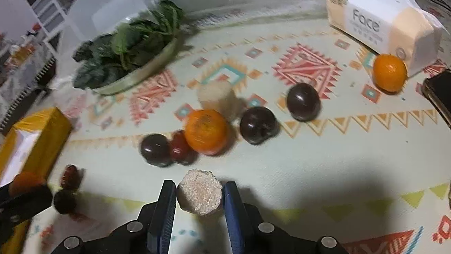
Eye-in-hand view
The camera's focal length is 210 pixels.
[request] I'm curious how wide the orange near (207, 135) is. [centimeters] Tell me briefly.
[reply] Looks like 3.1 cm.
